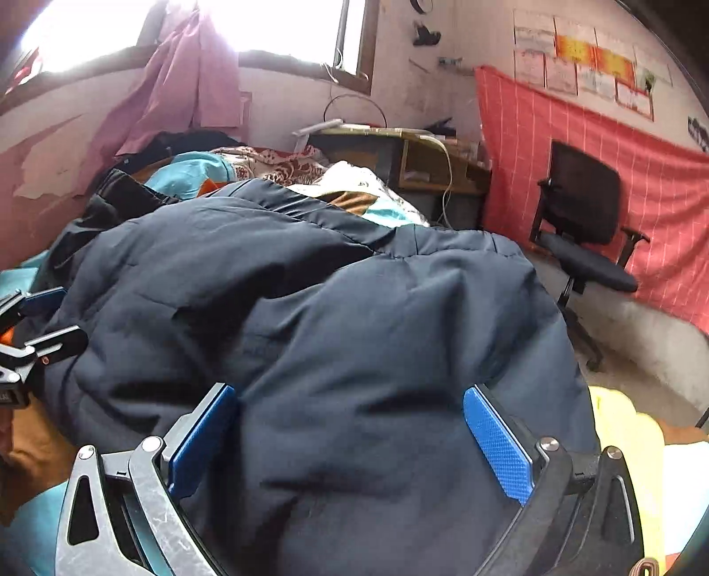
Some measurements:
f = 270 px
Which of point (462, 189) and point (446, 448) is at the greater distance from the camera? point (462, 189)
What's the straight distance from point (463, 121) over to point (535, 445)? 174.7 centimeters
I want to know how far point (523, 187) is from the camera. 116.1 centimeters
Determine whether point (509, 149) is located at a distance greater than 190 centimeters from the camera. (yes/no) no
